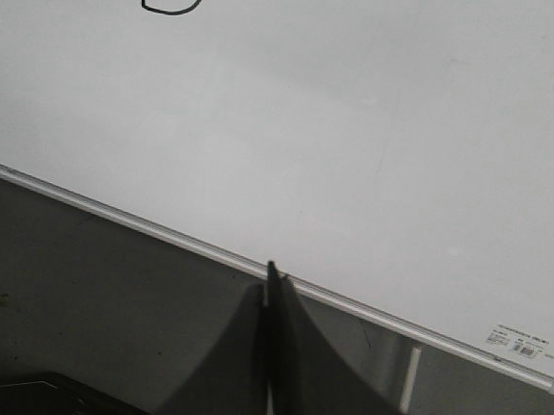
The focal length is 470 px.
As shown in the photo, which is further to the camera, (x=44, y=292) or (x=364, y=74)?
(x=44, y=292)

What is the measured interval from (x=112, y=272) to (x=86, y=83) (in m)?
0.79

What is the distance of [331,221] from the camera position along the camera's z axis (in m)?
0.43

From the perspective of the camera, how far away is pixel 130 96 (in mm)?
414

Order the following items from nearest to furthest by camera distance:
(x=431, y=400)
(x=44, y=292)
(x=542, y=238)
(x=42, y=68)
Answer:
(x=542, y=238), (x=42, y=68), (x=431, y=400), (x=44, y=292)

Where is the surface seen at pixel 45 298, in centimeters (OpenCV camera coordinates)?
(-53.7, 21.2, 110.3)

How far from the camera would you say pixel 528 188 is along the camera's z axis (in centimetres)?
36.4

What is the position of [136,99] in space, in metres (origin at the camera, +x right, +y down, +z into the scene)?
(-0.124, -0.095, 0.413)

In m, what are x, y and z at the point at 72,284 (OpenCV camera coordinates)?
(-0.480, 0.181, 1.116)

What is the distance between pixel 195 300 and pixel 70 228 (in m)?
0.35

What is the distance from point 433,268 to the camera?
0.42 metres

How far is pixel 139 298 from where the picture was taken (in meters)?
1.12

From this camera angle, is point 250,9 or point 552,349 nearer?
point 250,9

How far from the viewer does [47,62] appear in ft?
1.37

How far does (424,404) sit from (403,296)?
66.0 cm

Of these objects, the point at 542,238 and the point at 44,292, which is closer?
the point at 542,238

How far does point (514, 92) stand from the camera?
0.33 meters

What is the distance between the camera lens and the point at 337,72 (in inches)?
14.00

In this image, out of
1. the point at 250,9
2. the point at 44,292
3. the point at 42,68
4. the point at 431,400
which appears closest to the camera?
the point at 250,9

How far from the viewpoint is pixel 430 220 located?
1.315 ft

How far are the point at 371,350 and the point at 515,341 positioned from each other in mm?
694

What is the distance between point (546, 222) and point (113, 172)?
0.38 metres
